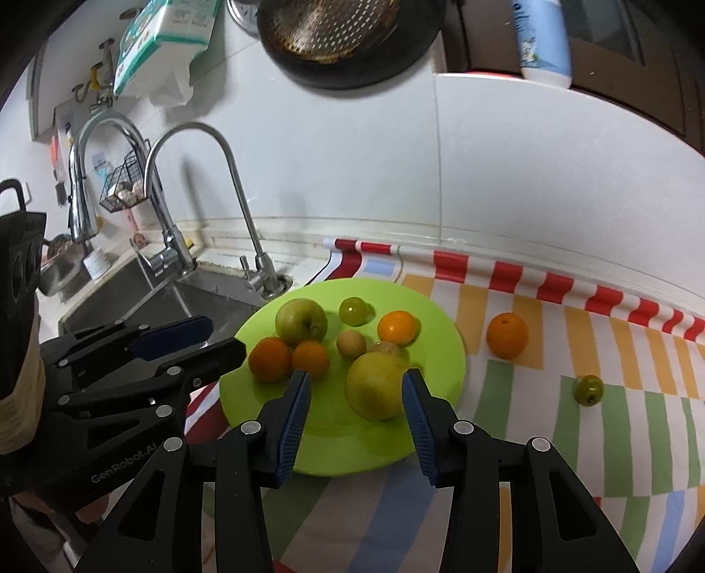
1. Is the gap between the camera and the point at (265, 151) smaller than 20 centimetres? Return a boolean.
False
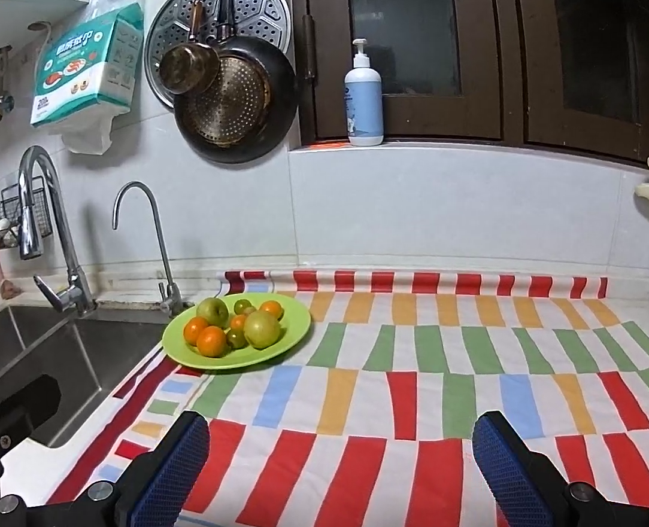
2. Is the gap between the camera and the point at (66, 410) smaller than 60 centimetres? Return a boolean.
True
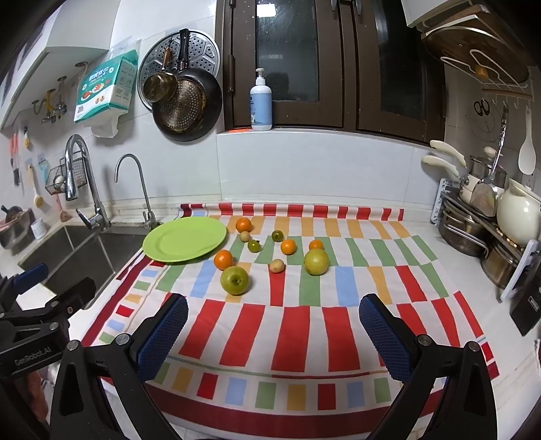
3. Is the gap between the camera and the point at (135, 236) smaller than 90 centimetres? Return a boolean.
True
